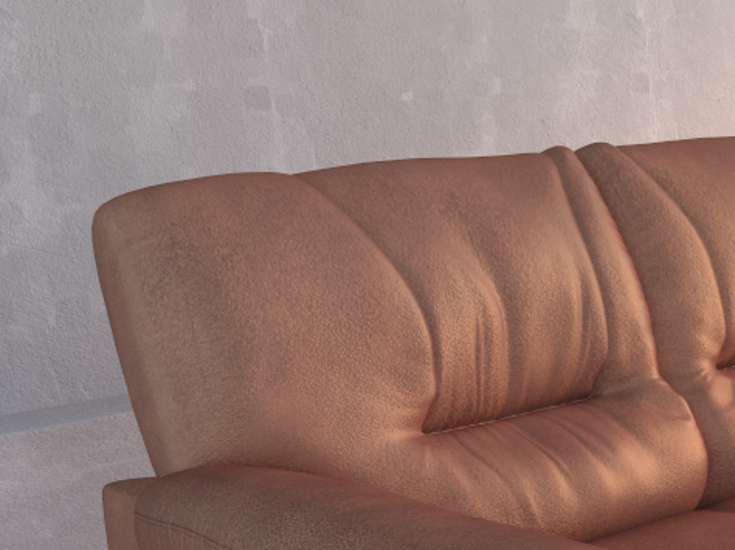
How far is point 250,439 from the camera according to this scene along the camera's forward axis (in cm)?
163

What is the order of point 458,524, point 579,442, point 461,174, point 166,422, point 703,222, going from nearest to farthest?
point 458,524, point 166,422, point 579,442, point 461,174, point 703,222

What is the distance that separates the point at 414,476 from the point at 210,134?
4.00 ft

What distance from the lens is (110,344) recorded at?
264 cm

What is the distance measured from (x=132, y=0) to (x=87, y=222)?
420mm

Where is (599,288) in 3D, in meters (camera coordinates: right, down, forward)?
(0.33, 0.02, 1.92)

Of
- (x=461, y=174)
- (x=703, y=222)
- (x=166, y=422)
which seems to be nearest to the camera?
(x=166, y=422)

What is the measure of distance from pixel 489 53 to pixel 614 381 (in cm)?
132

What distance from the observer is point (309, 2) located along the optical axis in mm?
2832

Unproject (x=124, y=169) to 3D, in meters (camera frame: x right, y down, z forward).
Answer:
(-0.45, -0.20, 2.64)

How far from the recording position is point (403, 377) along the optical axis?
173 cm

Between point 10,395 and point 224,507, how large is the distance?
122cm

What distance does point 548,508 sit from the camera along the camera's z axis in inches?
67.9

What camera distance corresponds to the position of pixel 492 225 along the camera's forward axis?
188cm

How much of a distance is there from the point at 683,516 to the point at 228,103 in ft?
4.30

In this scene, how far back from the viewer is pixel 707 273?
2.03m

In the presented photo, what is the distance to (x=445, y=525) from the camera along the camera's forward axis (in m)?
1.22

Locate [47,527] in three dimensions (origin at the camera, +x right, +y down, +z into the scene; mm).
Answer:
(-548, 436, 2410)

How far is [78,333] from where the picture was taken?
2.61 meters

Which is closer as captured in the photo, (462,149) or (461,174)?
(461,174)

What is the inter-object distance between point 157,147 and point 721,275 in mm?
1146

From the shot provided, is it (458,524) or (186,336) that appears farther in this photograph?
(186,336)

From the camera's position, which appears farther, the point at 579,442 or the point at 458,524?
the point at 579,442
